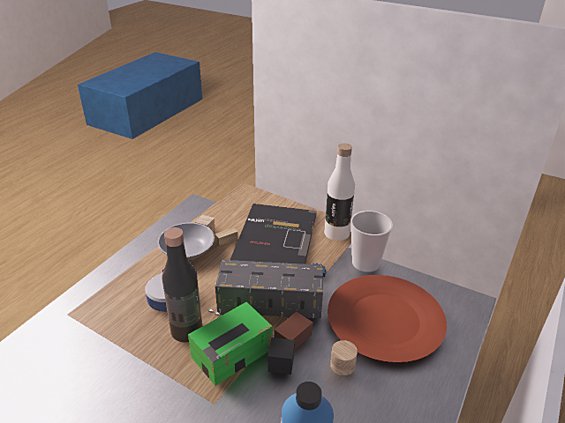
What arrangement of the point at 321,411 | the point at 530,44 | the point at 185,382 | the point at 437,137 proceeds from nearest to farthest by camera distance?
1. the point at 321,411
2. the point at 185,382
3. the point at 530,44
4. the point at 437,137

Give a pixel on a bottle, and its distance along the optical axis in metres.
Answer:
(180, 288), 0.878 metres

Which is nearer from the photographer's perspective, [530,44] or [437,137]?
[530,44]

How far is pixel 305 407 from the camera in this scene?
1.965 feet

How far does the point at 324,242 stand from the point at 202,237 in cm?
28.1

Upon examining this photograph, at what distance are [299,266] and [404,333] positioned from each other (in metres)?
0.235

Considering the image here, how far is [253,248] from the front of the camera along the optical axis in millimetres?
1166

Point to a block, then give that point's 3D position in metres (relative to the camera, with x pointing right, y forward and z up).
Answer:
(226, 236), at (-0.128, 1.185, -0.057)

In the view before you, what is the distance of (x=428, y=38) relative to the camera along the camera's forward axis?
1189 millimetres

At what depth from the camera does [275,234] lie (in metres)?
1.206

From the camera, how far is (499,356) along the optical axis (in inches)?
79.41

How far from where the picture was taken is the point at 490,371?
1.959 m

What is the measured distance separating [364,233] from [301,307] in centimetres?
19.9

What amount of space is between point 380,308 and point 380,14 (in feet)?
2.240

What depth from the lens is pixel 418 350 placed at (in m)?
0.932

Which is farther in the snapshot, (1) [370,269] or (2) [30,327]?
(1) [370,269]

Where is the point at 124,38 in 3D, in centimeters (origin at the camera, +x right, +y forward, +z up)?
(-159.9, 526.5, 176.0)

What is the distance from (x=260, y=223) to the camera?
4.076 ft

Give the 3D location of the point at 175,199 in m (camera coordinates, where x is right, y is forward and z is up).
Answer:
(-0.596, 2.883, 0.066)
